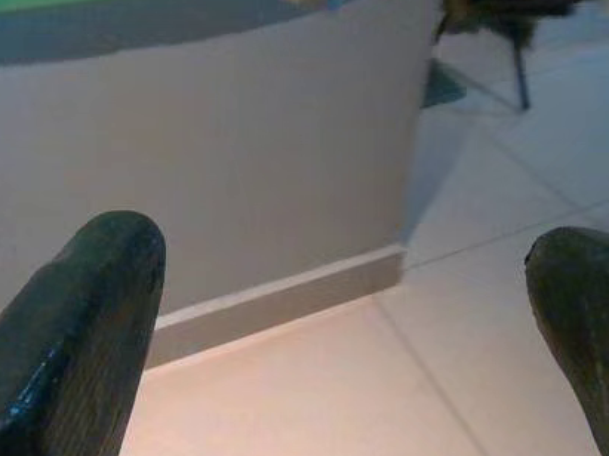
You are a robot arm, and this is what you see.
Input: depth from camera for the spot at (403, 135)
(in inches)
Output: 34.4 in
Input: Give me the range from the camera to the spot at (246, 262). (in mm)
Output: 889 mm
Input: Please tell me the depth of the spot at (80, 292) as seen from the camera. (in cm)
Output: 7.3 cm
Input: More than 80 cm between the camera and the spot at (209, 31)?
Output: no
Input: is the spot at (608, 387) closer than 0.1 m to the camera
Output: yes
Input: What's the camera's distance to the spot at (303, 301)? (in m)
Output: 1.010 m
